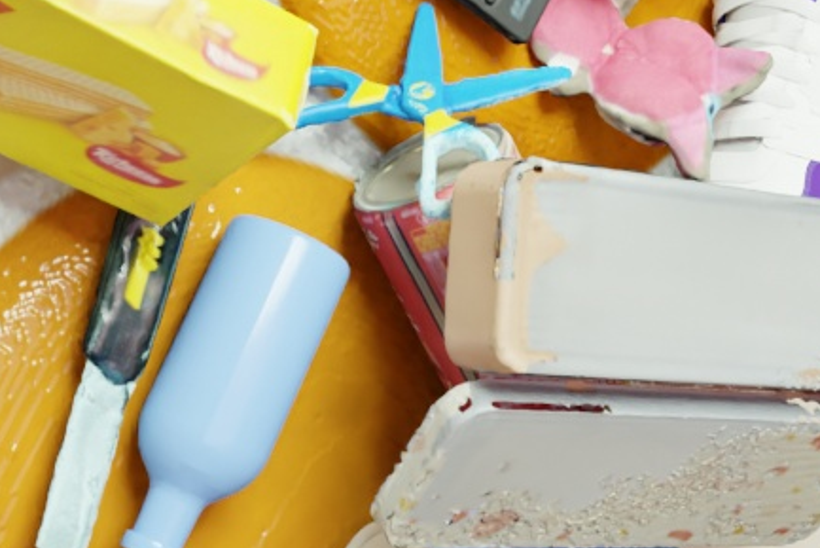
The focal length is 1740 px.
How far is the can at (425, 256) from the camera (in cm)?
67.3
